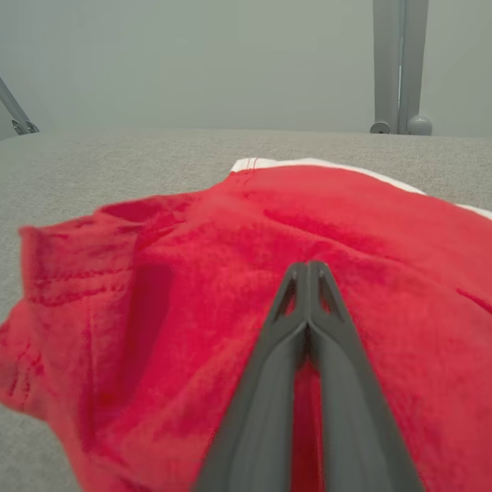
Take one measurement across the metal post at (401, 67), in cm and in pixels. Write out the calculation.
Real size ≈ 7.1 cm
Endpoints: (374, 67), (423, 67)
Apparent size = 423 - 374 = 49 px
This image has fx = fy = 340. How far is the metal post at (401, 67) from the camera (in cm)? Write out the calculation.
Distance from the camera = focal length · real size / apparent size = 340 · 7.1 / 49 = 49.3 cm
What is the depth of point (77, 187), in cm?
29.4
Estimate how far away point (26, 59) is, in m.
0.79
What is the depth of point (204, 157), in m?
0.30
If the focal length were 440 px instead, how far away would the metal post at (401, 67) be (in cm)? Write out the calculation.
Distance from the camera = focal length · real size / apparent size = 440 · 7.1 / 49 = 63.8 cm
